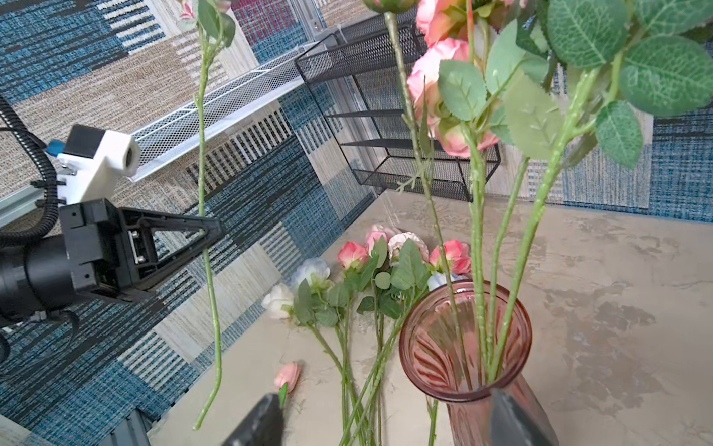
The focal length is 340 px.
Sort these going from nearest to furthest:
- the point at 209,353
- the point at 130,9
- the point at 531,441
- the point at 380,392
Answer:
the point at 531,441 < the point at 380,392 < the point at 130,9 < the point at 209,353

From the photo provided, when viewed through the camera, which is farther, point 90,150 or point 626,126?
point 90,150

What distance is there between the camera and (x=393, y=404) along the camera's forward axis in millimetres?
463

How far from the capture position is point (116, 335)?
26.28 inches

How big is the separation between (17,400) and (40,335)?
0.100 metres

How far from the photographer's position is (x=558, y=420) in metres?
0.358

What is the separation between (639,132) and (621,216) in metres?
0.476

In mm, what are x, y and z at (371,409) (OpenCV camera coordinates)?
(22, 241, 468)

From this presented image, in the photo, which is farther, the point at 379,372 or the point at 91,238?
the point at 379,372

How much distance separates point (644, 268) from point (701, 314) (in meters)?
0.084

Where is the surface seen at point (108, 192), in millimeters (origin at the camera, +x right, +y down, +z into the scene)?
(-219, -26, 323)

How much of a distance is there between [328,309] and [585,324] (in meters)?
0.416

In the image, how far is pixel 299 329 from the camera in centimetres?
66.1

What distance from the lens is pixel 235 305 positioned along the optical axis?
2.617ft

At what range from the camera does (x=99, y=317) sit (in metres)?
0.647

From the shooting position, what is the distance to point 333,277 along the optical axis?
2.407 ft

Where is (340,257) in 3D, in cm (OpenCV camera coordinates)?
(-3.0, 6.7, 70.2)

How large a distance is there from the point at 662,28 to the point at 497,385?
19.1 cm

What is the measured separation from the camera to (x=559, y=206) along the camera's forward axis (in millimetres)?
609

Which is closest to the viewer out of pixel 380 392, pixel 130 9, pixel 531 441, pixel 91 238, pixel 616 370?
pixel 531 441

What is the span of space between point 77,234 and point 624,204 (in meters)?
0.721

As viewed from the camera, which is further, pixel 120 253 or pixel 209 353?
pixel 209 353

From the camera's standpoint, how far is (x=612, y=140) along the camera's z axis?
0.164 metres
